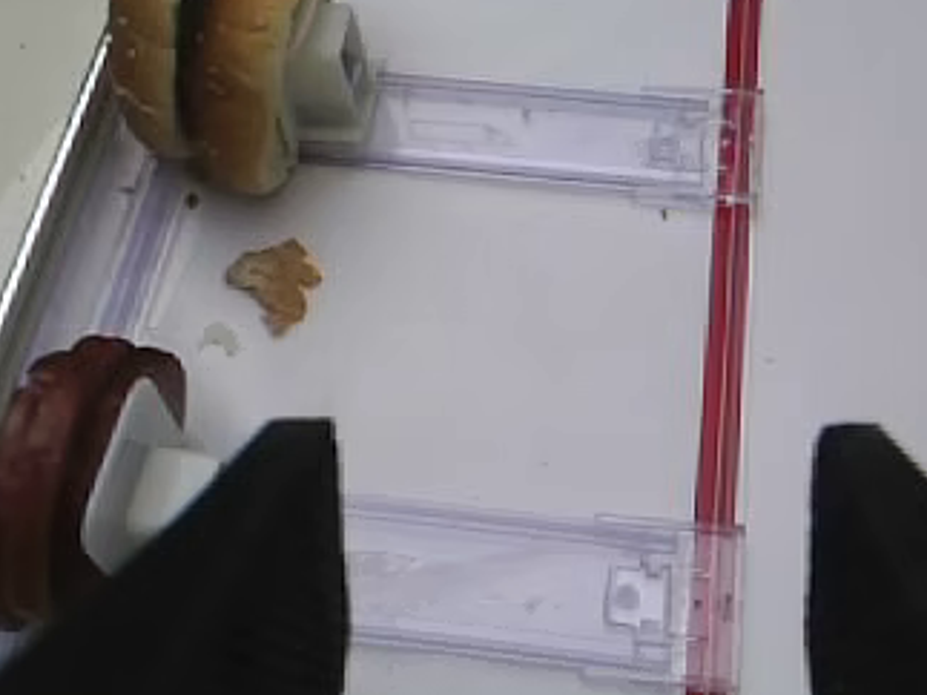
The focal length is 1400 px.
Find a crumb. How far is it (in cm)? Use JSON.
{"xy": [279, 274], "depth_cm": 38.7}
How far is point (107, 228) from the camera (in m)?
0.398
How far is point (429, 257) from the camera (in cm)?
39.1
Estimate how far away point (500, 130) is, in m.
0.415
